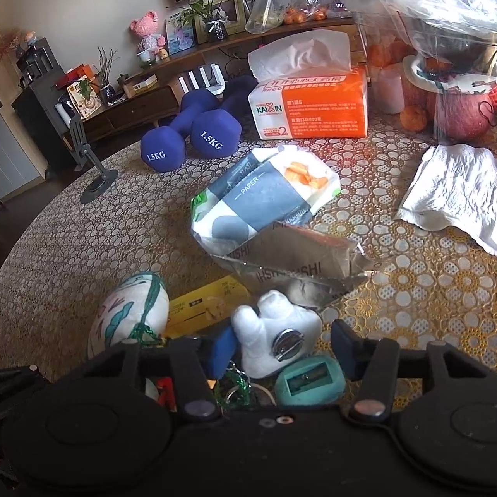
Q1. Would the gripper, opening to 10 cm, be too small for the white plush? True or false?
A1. False

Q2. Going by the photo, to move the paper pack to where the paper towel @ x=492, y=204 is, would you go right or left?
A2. Right

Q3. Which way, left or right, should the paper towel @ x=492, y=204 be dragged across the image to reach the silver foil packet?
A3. Left

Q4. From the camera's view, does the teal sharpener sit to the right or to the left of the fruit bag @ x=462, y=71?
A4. Left

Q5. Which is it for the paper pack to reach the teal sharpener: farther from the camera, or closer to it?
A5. Closer

